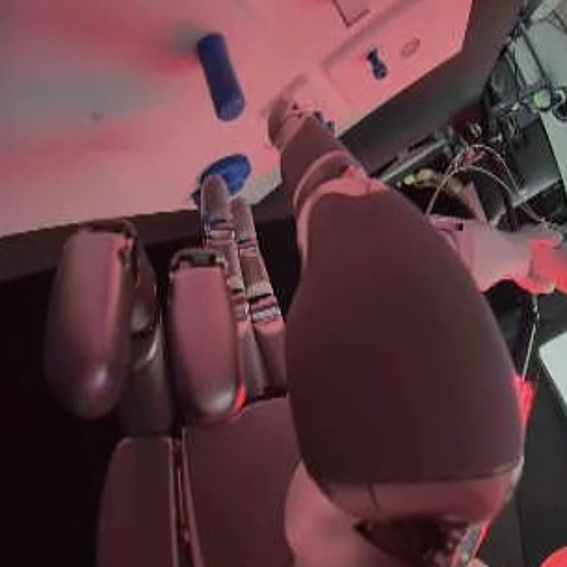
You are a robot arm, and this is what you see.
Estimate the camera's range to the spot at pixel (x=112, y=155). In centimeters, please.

14.8 centimeters

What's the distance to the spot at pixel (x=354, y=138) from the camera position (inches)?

14.6 inches

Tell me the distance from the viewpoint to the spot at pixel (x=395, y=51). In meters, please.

0.178 meters

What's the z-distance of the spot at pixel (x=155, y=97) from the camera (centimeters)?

12.6 centimeters

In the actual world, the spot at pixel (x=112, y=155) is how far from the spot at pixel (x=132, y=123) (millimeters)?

30 millimeters

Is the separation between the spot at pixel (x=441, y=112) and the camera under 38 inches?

yes

